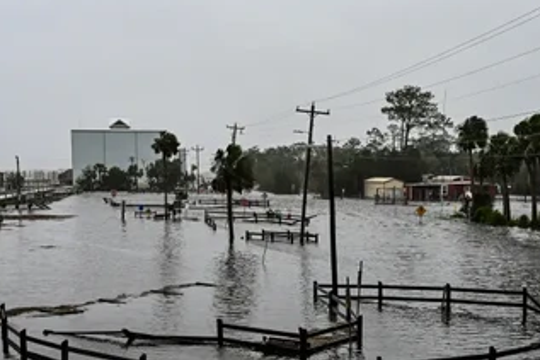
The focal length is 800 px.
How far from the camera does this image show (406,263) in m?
63.4

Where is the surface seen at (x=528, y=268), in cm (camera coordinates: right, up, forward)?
(1912, -652, 5746)

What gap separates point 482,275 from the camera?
54.1 metres

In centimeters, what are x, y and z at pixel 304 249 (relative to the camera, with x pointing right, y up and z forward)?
(320, -652, 7346)

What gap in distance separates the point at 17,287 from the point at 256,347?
25355 millimetres

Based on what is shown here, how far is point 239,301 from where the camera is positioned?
4261 cm

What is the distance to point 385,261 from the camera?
64907 millimetres

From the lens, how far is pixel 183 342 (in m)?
30.3

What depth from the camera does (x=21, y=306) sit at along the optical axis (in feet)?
137

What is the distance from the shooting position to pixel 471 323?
34.7 m

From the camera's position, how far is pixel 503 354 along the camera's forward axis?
2269cm

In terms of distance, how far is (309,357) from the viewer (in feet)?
91.6

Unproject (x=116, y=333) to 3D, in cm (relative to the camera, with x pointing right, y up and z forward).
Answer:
(-590, -596, 3084)
